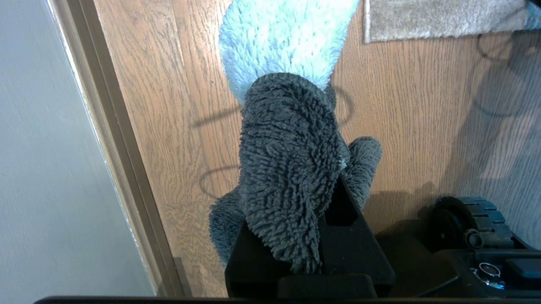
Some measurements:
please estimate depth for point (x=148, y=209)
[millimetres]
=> Roughly 532 mm.
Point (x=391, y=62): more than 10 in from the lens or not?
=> Yes
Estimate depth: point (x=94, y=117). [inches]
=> 16.0 in, roughly.
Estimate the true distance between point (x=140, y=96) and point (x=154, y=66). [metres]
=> About 0.058 m, straight-line.
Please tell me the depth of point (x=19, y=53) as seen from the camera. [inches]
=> Close to 11.9 in.
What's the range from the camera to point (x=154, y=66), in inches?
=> Looks like 17.5 in.
